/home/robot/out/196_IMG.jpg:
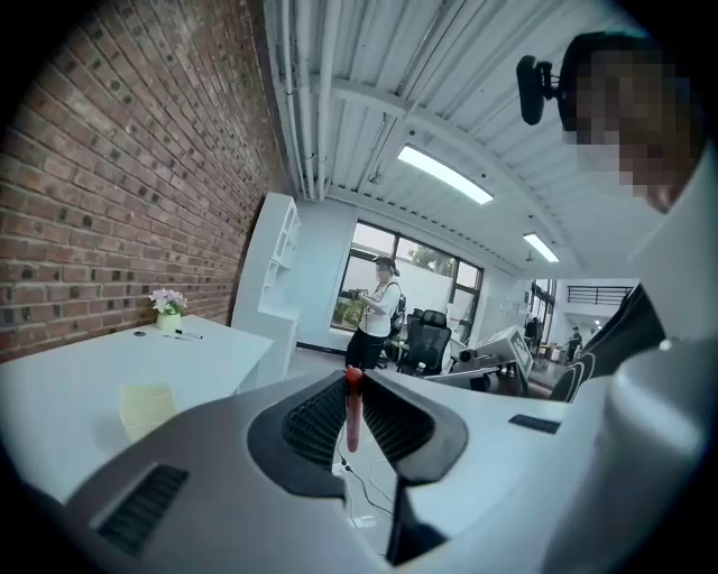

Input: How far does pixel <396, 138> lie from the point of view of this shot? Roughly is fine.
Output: 1.5m.
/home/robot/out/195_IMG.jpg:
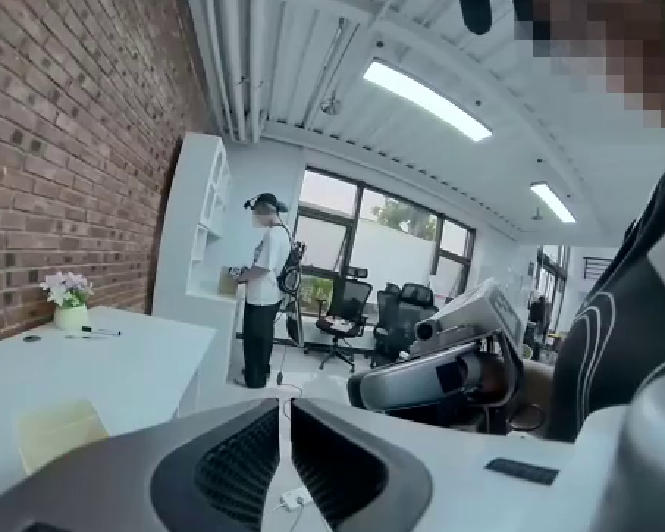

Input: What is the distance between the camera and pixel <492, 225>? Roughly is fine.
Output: 4.0m.
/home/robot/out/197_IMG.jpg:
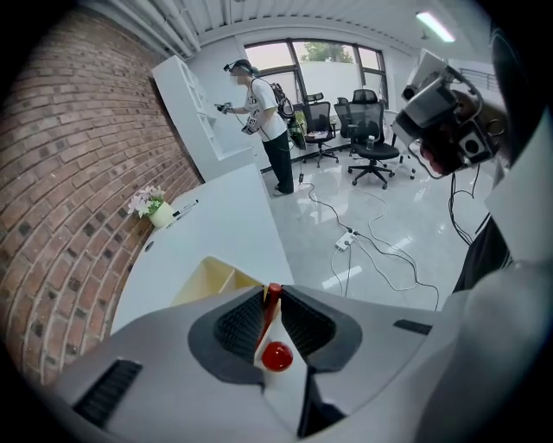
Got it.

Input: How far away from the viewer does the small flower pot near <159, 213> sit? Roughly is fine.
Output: 0.5m.
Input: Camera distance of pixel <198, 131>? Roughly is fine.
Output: 0.9m.
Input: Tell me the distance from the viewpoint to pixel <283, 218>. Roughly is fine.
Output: 1.4m.
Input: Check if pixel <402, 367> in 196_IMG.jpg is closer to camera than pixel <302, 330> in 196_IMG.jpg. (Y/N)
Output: Y.
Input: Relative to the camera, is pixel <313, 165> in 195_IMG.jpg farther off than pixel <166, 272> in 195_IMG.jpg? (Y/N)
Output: Y.
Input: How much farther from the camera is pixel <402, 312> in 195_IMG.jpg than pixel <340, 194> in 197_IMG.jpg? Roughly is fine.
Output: 0.6m.
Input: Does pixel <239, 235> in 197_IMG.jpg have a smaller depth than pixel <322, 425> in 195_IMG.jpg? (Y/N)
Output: N.
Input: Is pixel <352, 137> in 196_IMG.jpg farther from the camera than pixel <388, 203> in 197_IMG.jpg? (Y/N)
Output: Y.
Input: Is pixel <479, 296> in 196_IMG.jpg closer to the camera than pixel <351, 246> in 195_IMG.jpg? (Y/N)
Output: N.
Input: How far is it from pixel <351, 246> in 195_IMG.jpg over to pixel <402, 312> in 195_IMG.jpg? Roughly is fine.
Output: 1.5m.
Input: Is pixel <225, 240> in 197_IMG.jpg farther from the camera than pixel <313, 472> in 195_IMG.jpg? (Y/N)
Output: Y.
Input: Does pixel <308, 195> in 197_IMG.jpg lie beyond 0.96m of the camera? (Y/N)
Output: Y.
